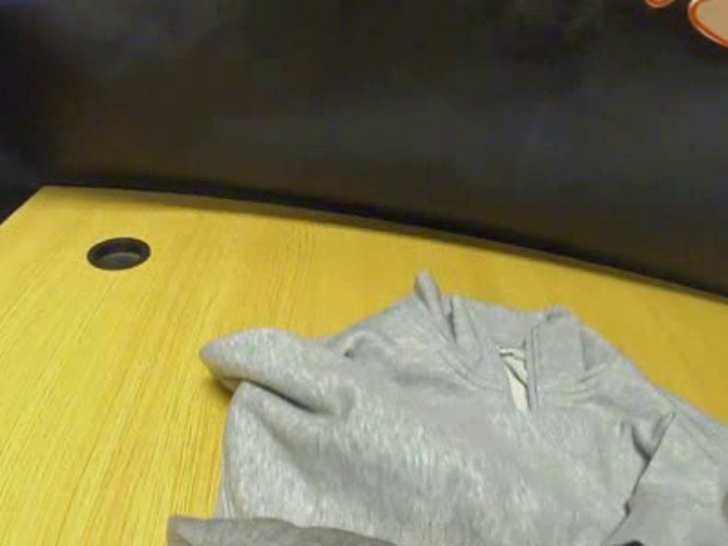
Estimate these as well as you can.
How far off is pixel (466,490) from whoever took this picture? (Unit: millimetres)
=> 235 mm
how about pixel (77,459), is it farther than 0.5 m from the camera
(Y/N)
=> N
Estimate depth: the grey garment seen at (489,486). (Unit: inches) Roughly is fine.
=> 9 in
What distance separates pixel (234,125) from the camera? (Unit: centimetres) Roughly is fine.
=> 47 cm
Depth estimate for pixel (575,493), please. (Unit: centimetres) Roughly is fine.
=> 26 cm
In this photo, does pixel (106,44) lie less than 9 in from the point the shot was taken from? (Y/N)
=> N
